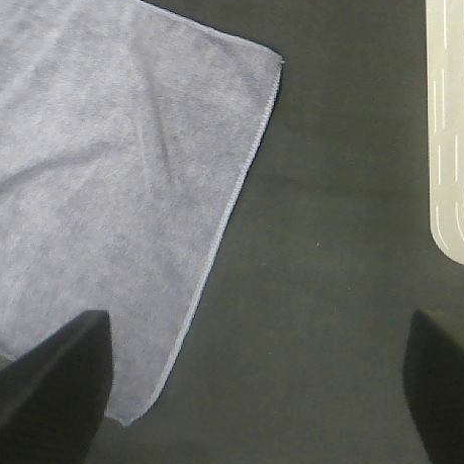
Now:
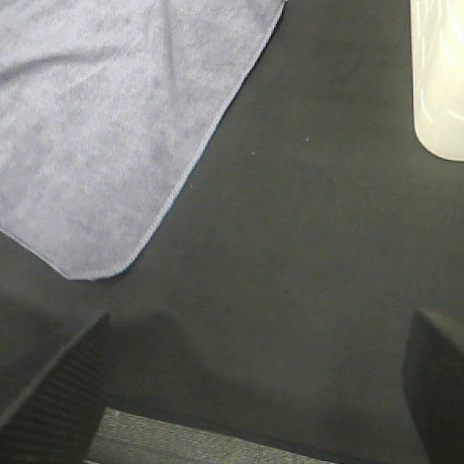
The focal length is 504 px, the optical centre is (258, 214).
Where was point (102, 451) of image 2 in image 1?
out of view
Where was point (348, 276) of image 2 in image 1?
[365, 395]
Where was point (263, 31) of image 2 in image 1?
[260, 110]
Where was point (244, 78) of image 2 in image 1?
[245, 172]
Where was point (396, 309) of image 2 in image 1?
[412, 427]
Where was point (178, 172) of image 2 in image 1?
[190, 290]
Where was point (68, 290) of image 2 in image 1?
[107, 420]
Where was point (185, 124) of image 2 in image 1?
[191, 234]
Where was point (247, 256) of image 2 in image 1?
[267, 378]
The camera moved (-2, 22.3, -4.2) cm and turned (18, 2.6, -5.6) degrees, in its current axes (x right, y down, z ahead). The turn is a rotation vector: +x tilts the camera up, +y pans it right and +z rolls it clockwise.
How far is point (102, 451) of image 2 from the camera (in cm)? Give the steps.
Match in image 1: out of view, so can't triangulate
Depth by eye ≈ 34.6 cm
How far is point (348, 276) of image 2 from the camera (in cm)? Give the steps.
Match in image 1: (365, 395)
Lens distortion: small
Without the rotation = (365, 395) rotated by (-18, -2.6, 5.6) degrees = (329, 613)
Disparity in y = 613 - 276 = 337 px
Pixels from centre = 613 - 214 = 399 px
Depth = (focal length × move down - pixels from centre × move ahead) / disparity = (504 × 22.3 - 399 × (-4.2)) / 337 = (11239.2 - (-1675.8)) / 337 = 12915 / 337 = 38.3 cm
